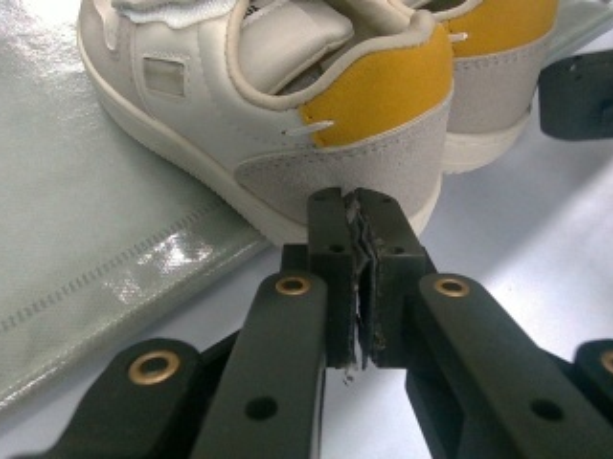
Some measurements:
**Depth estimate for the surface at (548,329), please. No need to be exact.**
Around 6 in

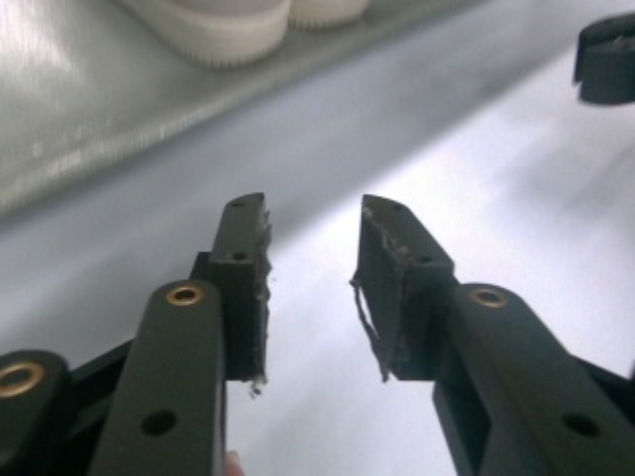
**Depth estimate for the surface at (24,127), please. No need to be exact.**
Around 6 in

